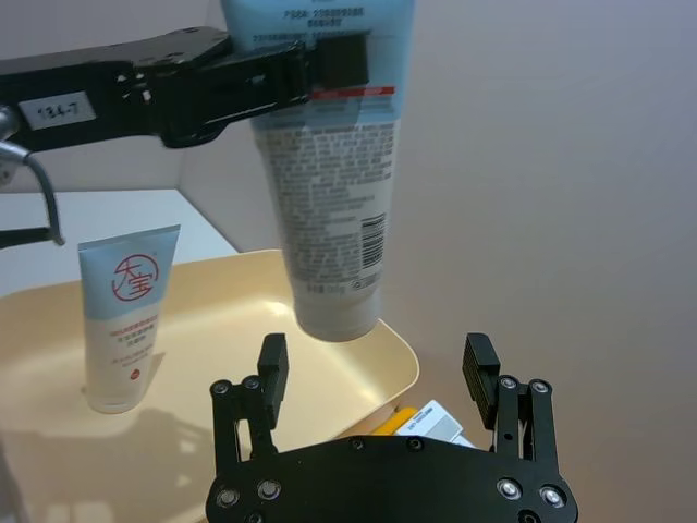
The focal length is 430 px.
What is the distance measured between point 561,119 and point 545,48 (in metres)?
0.058

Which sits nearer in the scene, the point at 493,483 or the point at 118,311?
the point at 493,483

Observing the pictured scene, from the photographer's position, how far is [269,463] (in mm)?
116

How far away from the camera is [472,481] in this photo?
10.8 cm

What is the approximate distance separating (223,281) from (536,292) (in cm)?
34.5

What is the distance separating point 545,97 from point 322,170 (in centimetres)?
25.3

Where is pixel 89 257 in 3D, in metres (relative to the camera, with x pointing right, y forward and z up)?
(-0.175, 0.285, 0.003)

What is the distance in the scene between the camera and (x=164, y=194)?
730 mm

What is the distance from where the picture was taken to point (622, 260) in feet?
1.057

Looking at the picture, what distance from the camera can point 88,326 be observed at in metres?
0.316

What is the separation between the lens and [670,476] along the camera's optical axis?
0.322 meters

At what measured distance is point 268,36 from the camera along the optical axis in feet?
0.488

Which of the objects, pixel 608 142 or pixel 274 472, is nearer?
pixel 274 472

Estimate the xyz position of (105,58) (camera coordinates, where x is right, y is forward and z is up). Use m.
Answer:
(-0.081, 0.141, 0.067)

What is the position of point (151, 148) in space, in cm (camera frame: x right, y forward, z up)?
(-32.7, 70.1, 18.6)

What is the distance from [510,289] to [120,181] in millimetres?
623

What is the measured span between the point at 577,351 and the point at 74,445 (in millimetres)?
418

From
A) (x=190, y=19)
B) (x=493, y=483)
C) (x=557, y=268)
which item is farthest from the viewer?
(x=190, y=19)

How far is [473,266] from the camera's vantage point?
407 mm

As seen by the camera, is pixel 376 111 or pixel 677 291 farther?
pixel 677 291

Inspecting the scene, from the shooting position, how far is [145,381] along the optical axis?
0.384 meters

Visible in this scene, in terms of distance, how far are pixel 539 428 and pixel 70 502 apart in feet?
1.116

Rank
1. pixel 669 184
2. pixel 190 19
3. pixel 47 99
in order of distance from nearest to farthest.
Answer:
pixel 47 99, pixel 669 184, pixel 190 19
